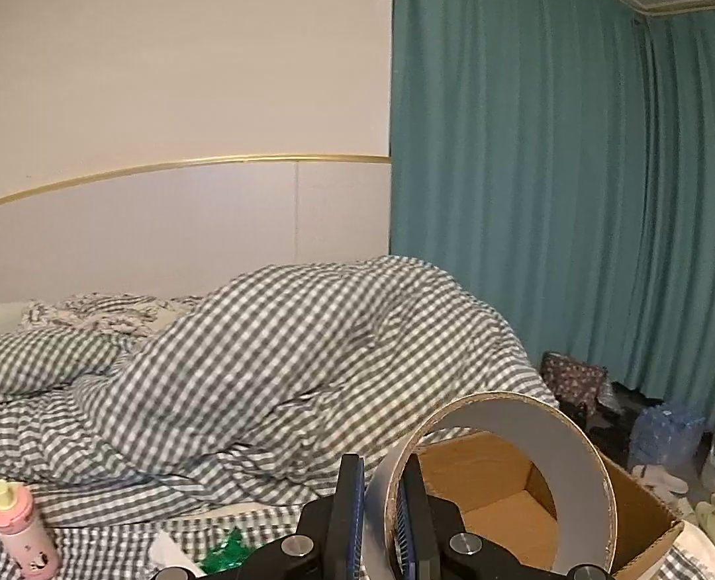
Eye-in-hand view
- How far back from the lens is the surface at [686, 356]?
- roughly 65.8 in
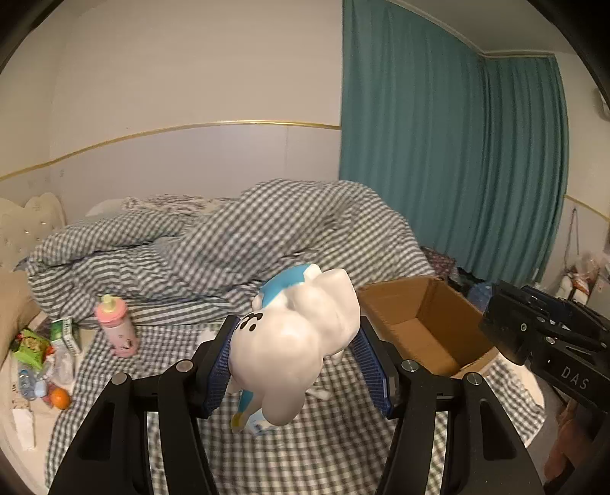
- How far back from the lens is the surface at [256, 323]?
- roughly 3.4 in
